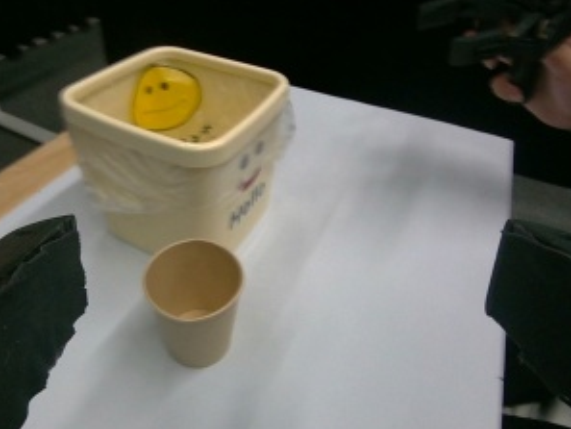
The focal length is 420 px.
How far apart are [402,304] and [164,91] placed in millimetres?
323

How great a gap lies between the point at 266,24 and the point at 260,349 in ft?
3.775

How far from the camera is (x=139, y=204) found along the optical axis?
1.140 ft

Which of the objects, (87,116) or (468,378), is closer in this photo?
(87,116)

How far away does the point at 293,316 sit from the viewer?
37.3 cm

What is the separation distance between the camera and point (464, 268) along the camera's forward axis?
43.9 cm

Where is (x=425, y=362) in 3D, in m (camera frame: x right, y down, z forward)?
(0.115, 0.122, 0.354)

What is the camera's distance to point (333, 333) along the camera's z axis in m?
0.364

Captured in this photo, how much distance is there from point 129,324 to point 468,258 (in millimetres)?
340

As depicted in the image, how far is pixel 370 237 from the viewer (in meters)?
0.458

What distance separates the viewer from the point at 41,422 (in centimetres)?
28.2

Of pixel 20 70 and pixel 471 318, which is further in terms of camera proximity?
pixel 20 70

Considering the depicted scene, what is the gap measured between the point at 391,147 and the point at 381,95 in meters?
0.704

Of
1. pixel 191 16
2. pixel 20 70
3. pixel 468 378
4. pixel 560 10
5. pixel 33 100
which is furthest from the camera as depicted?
pixel 20 70

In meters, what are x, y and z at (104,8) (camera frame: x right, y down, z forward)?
(-0.691, -0.788, 1.536)

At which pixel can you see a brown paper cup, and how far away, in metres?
(193, 301), 0.356 metres

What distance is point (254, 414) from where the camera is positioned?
30.6 cm

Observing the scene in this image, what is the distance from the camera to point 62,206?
0.450 m

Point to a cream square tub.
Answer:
[177, 139]
